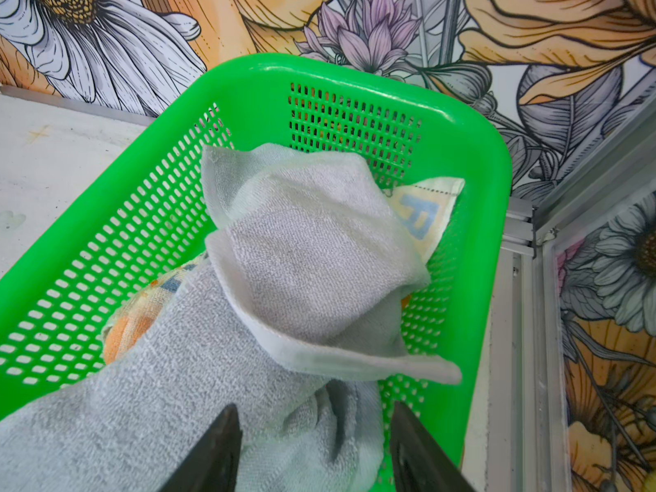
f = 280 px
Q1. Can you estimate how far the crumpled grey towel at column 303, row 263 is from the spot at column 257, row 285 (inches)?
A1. approx 1.1 in

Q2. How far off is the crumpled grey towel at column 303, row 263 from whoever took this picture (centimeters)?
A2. 15.6 cm or so.

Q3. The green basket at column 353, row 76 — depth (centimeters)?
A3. Maybe 25.0 cm.

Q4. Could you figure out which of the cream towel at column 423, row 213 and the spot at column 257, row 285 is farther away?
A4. I'd go with the cream towel at column 423, row 213.

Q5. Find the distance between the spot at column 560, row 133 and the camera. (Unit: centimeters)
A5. The spot at column 560, row 133 sits about 26.8 cm away.

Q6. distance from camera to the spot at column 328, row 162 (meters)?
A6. Its depth is about 0.240 m.

